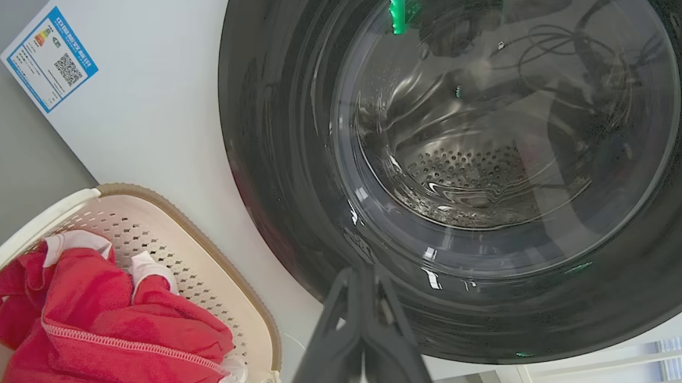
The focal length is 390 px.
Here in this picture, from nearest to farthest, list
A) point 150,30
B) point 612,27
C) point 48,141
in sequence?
1. point 612,27
2. point 150,30
3. point 48,141

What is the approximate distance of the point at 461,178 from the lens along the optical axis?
37.3 centimetres

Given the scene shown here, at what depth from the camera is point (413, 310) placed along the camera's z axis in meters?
0.384

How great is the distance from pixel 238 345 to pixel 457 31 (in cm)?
40.6

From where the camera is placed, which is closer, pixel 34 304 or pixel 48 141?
pixel 34 304

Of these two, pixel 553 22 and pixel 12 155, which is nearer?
pixel 553 22

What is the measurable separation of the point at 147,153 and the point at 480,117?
334 millimetres

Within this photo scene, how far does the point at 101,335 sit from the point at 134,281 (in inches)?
3.04

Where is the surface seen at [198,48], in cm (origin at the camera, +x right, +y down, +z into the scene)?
(-12.2, -12.2, 34.1)

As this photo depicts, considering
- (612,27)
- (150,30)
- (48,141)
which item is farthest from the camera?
(48,141)

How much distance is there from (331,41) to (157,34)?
0.512ft

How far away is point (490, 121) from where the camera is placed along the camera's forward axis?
1.125ft

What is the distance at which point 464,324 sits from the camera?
14.74 inches

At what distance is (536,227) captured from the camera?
364mm

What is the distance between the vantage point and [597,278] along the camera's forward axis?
1.071 ft

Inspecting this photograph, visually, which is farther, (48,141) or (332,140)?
(48,141)

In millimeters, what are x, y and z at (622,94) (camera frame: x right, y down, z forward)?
(227, -79, 292)

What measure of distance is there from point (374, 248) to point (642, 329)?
0.258m

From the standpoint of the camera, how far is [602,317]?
1.072 ft

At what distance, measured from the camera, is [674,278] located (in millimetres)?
296

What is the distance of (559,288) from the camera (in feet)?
1.119

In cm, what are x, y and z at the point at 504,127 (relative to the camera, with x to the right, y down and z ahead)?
(14.9, -5.8, 34.1)

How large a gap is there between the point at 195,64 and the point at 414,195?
0.775 ft
